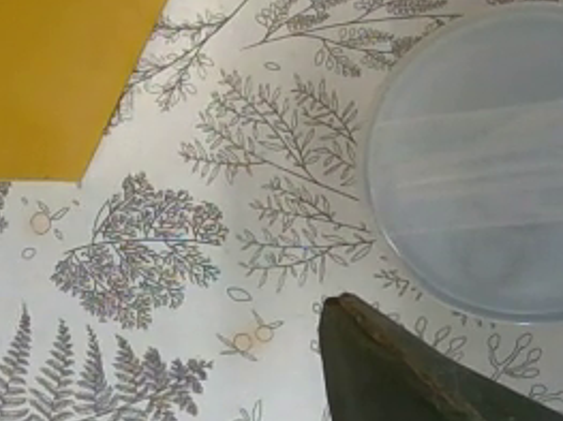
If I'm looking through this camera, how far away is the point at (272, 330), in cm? 30.7 cm
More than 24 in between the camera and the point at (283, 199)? no
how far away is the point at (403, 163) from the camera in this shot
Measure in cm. 20.7 cm
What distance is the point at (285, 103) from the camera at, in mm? 303 mm
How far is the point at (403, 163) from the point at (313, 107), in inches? 3.9 in
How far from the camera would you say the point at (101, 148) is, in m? 0.322 m
